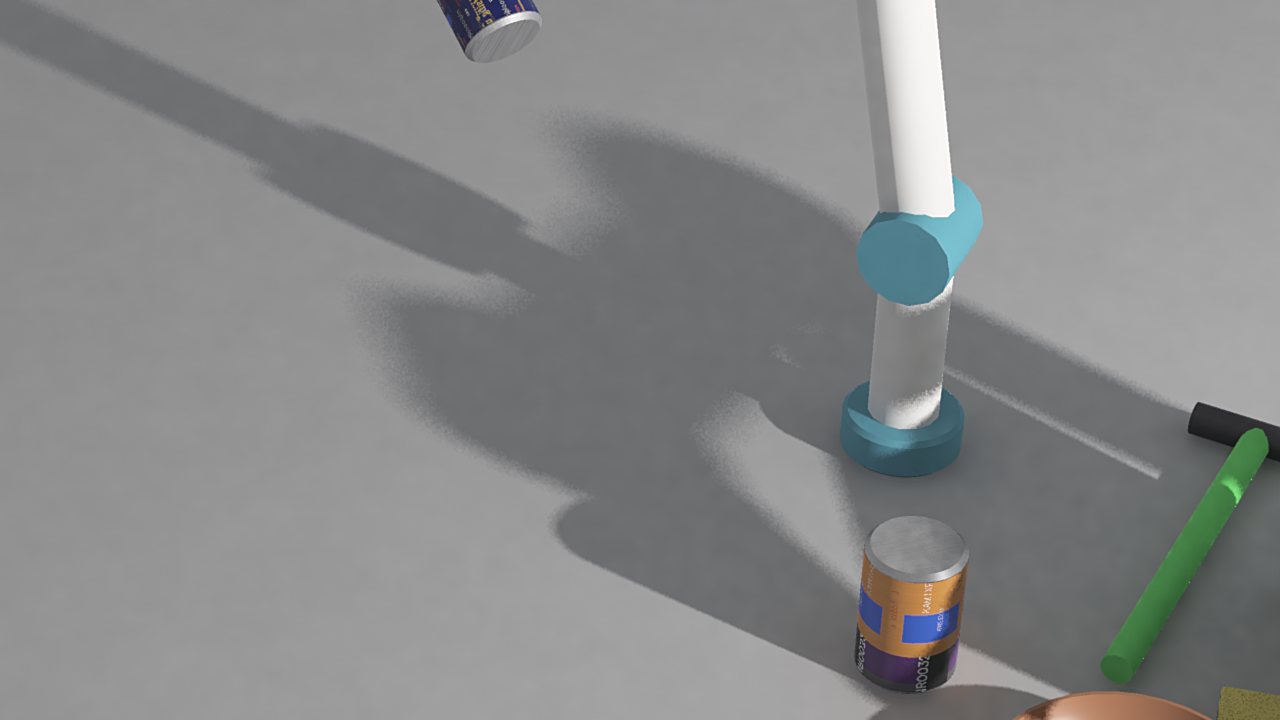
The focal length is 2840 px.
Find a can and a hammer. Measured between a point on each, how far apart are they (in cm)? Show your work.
Can: pixel (911, 604), depth ≈ 198.6 cm
Hammer: pixel (1195, 533), depth ≈ 215.8 cm
Offset across the image ≈ 23.5 cm
Depth offset = 215.8 − 198.6 = 17.2 cm
Straight-line distance = √(offset across the image² + depth offset²) = √(23.5² + 17.2²) = 29.1 cm
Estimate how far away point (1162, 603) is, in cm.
209.1
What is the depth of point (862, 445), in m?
2.244
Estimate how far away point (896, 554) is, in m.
1.992
